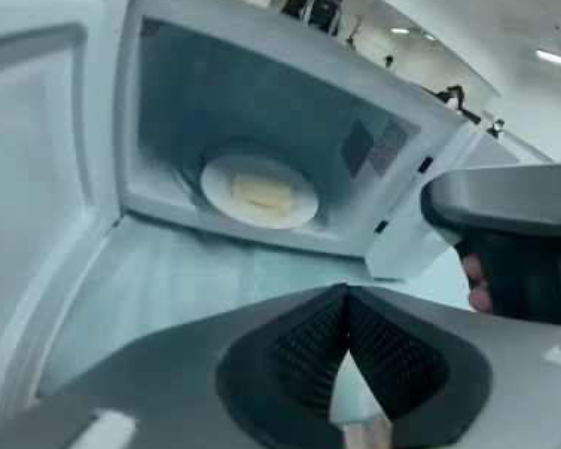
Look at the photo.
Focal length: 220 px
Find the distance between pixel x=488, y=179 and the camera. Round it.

0.07 m

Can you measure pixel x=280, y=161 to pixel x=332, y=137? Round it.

0.11 m

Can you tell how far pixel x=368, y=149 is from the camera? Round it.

0.28 m

